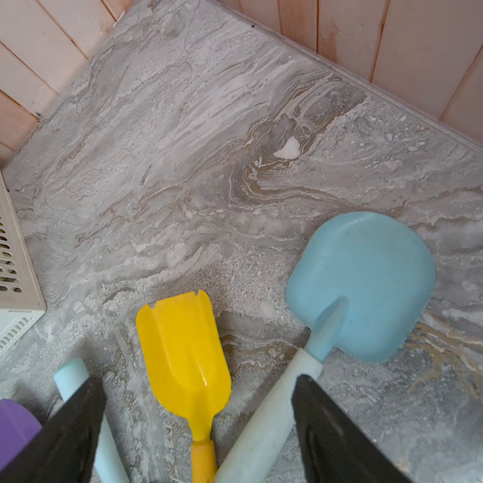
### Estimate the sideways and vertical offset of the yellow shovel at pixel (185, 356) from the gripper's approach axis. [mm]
left 15 millimeters, down 93 millimeters

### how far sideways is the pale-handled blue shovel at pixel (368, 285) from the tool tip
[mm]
right 111 millimeters

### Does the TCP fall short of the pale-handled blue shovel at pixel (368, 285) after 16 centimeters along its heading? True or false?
false

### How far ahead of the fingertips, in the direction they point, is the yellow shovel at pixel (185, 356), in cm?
9.6 centimeters

